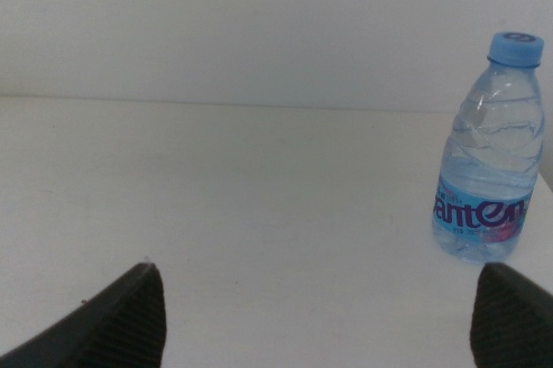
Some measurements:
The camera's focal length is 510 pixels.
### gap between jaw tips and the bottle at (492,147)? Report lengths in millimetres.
267 millimetres

